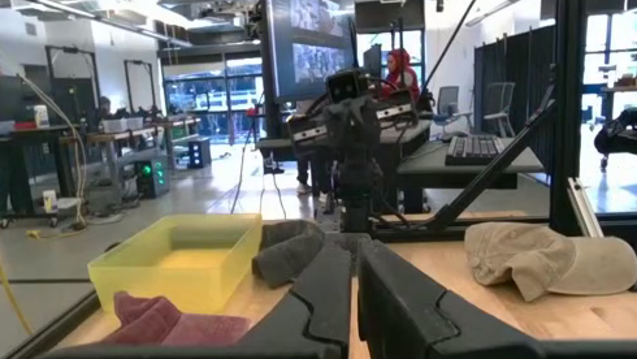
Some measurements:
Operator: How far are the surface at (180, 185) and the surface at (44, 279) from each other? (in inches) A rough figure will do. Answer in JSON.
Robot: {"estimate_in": 99}
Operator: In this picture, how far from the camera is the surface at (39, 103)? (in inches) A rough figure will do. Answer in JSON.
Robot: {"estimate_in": 164}
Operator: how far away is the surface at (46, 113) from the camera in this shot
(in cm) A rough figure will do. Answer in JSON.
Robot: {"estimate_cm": 417}
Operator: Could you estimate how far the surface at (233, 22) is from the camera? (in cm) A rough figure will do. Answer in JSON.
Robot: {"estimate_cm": 559}
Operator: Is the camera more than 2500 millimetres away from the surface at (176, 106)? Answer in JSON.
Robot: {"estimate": true}
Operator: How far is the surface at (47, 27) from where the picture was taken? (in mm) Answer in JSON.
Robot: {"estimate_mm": 5159}
